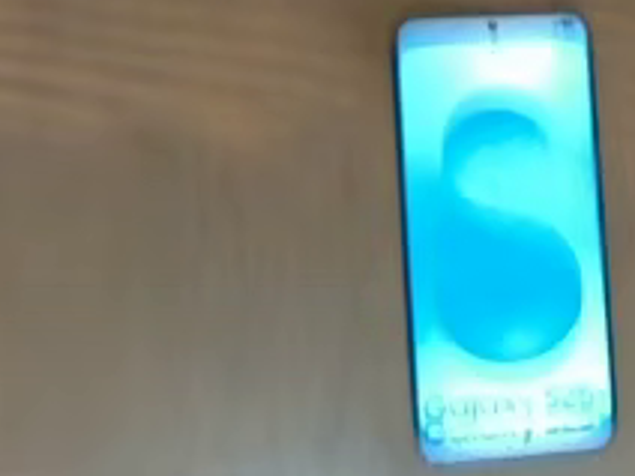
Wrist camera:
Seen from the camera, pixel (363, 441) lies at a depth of 0.37 meters.
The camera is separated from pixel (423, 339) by 0.36 meters.
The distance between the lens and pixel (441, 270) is 0.36 meters.
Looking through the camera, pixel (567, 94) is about 0.35 meters away.
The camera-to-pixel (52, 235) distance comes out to 0.38 meters.
